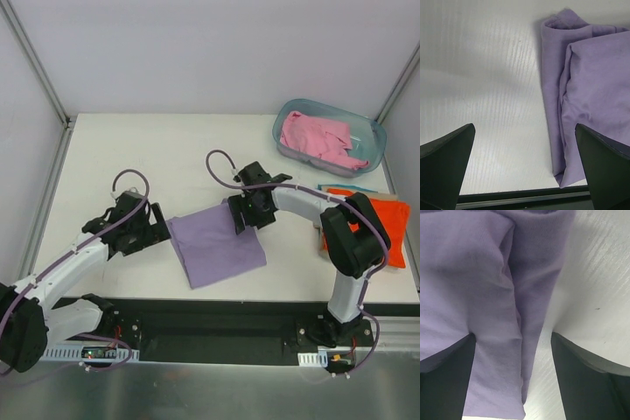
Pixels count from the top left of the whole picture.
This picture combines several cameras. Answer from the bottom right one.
Q1. What lateral offset do the fingertips have to make up to be aligned with the shirt at (505, 341), in cm?
A1. Left by 0.6 cm

